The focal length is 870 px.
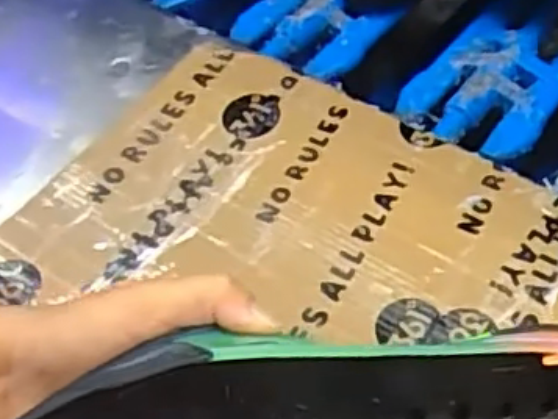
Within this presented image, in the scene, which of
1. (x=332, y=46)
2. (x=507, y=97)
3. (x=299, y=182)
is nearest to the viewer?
(x=299, y=182)

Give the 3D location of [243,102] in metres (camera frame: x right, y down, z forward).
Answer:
(-0.020, -0.065, 0.546)

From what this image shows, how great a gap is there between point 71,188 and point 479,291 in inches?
9.53

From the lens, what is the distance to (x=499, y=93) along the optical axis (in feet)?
1.888

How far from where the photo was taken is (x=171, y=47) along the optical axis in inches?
23.60

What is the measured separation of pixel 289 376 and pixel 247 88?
0.268 m

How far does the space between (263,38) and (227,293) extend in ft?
1.171

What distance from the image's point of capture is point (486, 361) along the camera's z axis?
12.48 inches

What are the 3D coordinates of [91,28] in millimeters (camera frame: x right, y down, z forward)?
(-124, -122, 627)

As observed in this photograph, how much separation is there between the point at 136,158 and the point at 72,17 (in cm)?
15.6

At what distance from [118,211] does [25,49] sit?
6.91 inches

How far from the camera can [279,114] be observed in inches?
21.18

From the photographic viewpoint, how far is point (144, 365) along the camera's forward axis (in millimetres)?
308

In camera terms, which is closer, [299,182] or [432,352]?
[432,352]

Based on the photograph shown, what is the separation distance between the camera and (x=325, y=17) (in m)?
0.645

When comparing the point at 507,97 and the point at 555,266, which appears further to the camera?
the point at 507,97

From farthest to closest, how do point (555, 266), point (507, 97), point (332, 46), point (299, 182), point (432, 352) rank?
point (332, 46) → point (507, 97) → point (299, 182) → point (555, 266) → point (432, 352)

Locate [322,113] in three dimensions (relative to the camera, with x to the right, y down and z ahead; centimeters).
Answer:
(2.7, -5.8, 53.2)

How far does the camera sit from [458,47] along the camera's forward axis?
61.5 cm

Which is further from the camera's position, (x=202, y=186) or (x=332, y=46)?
(x=332, y=46)

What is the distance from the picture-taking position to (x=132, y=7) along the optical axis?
63.1 centimetres

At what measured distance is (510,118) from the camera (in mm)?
565

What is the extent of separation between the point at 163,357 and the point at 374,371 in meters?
0.076
